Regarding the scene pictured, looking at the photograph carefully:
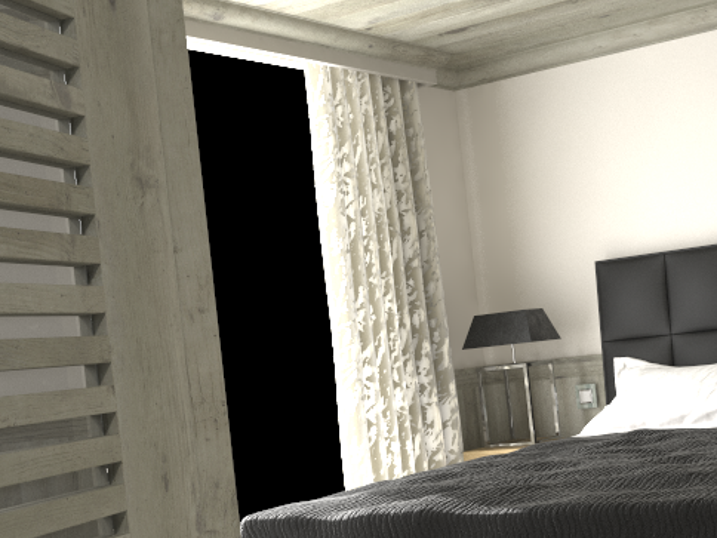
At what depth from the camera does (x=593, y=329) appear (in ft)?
22.2

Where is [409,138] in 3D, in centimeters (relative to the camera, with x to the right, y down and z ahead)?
(27, -67, 673)

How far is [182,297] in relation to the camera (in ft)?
6.64

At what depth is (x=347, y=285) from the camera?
6.20m

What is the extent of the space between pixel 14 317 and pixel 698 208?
5.19m

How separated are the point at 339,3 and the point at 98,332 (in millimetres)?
4137

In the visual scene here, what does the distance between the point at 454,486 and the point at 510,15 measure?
8.70 ft

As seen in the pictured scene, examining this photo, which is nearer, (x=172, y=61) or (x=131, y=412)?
(x=131, y=412)

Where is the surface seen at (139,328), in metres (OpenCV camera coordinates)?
(-0.30, 0.08, 1.87)

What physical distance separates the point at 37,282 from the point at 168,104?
0.46m

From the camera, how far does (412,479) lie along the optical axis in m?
4.69

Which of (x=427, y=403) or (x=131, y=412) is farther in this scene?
(x=427, y=403)

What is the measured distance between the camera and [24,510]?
1.57 m

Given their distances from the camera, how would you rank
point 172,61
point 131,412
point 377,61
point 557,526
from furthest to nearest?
point 377,61
point 557,526
point 172,61
point 131,412

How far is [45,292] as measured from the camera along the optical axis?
5.47ft

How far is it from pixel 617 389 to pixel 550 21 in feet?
6.07

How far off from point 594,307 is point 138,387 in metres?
5.15

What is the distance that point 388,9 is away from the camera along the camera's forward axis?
19.3 ft

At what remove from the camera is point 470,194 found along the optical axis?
7.26 m

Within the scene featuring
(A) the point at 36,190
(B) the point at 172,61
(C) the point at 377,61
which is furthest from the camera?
(C) the point at 377,61

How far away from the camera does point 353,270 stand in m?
6.31

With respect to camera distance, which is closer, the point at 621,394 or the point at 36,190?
the point at 36,190

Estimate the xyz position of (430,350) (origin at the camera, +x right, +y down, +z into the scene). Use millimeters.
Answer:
(366, 413, 6582)
